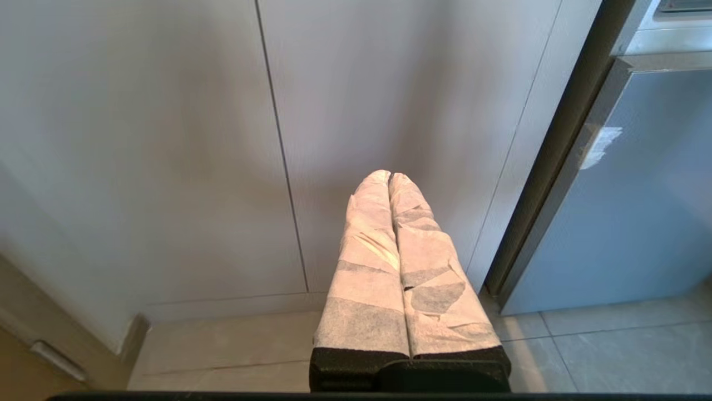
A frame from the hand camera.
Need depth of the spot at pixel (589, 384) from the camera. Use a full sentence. In camera coordinates, the spot at pixel (589, 384) has a depth of 0.977 m.
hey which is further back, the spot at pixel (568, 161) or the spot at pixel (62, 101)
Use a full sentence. Checking the spot at pixel (568, 161) against the spot at pixel (62, 101), the farther from the camera turns out to be the spot at pixel (568, 161).
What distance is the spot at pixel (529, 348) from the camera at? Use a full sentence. Seen from the camera, the spot at pixel (529, 348) lies at a depth of 1.048 m.
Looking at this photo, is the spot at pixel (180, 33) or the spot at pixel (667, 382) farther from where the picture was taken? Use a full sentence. Depth comparison of the spot at pixel (180, 33) and the spot at pixel (667, 382): the farther is the spot at pixel (667, 382).
